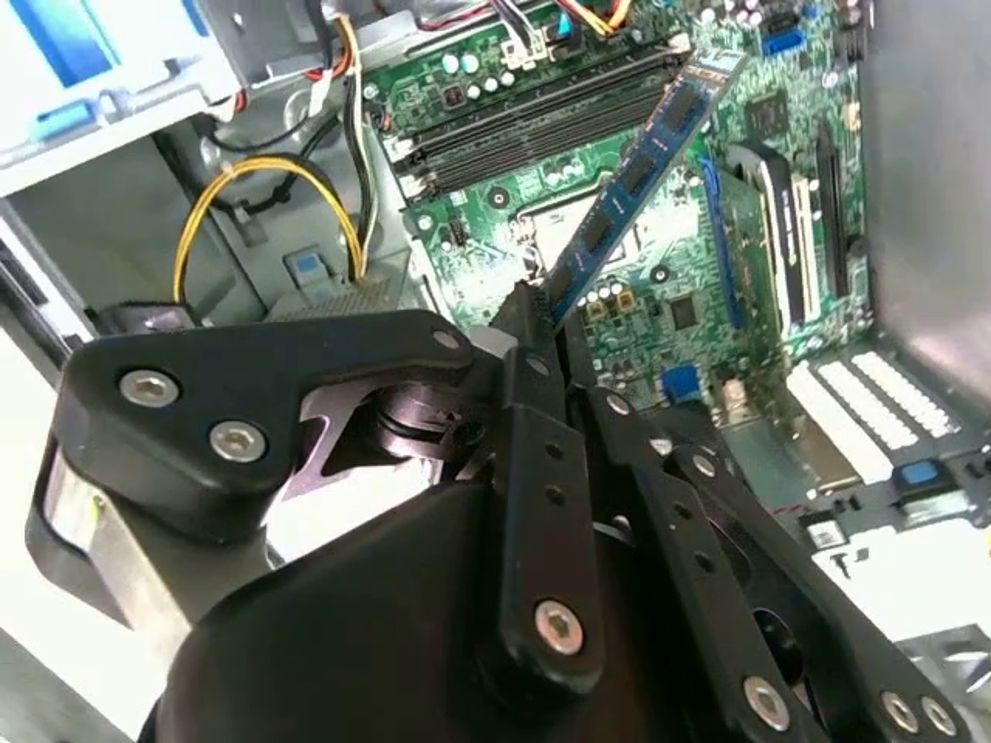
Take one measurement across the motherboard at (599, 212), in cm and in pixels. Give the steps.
True size ≈ 25.8 cm
Endpoints: (405, 217), (863, 207)
Apparent size = sqrt((863 - 405)^2 + (217 - 207)^2) = 458 px
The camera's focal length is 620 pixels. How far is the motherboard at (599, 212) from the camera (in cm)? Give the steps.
Distance from the camera = focal length * true size / apparent size = 620 * 25.8 / 458 = 34.9 cm
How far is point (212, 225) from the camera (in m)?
0.349
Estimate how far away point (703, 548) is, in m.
0.090
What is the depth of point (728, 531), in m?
0.110
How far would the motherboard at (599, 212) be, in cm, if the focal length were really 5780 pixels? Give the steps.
Distance from the camera = focal length * true size / apparent size = 5780 * 25.8 / 458 = 325.6 cm
